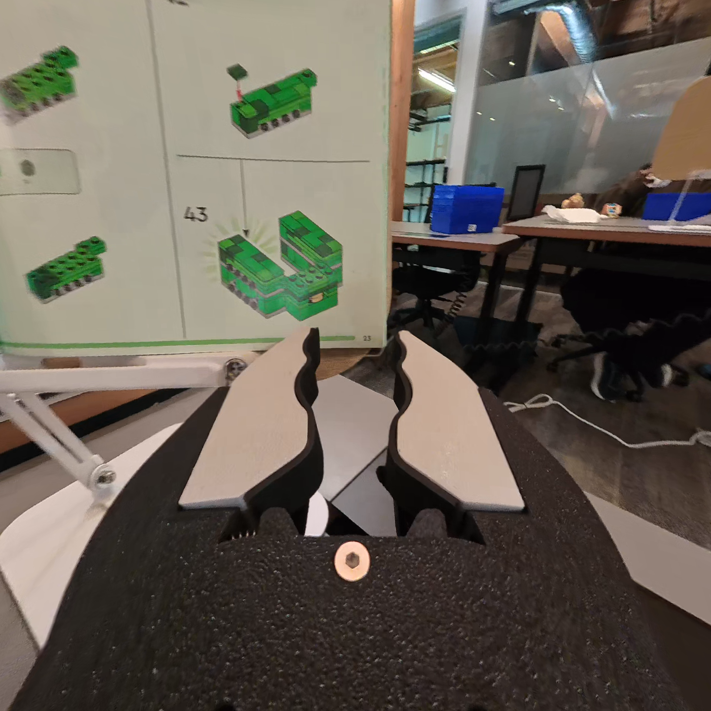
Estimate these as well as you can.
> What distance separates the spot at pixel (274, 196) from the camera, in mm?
Roughly 135 mm
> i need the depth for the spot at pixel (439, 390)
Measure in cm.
Roughly 9.1 cm
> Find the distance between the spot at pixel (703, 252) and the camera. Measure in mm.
Roughly 929 mm
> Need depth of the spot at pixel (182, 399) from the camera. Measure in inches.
Roughly 15.6 in
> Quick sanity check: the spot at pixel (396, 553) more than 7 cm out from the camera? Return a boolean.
False
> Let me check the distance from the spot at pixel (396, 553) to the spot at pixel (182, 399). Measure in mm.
Roughly 420 mm
